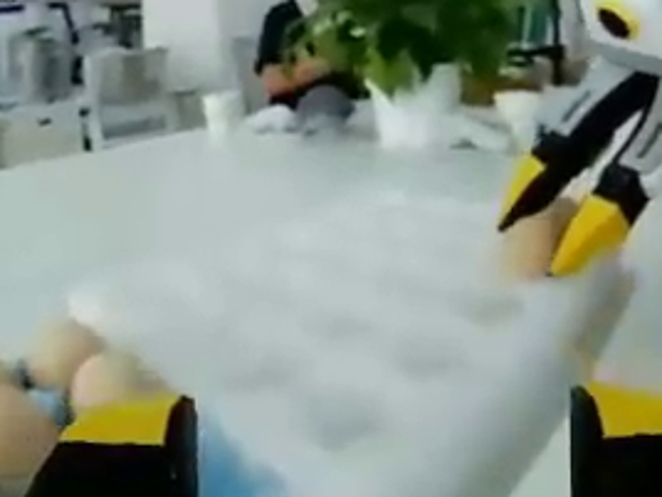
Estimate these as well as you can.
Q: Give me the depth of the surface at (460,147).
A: I'd estimate 0.78 m.
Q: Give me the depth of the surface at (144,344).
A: I'd estimate 0.24 m.
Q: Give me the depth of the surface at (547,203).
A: I'd estimate 0.30 m.
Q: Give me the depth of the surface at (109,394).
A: I'd estimate 0.18 m.
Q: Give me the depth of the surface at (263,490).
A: I'd estimate 0.16 m.
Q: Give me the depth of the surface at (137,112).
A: I'd estimate 2.83 m.
